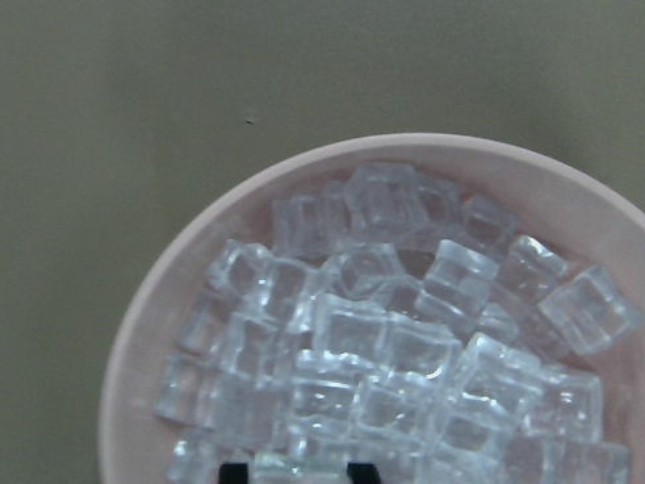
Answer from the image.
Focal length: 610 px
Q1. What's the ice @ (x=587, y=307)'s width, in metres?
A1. Maybe 0.025 metres.

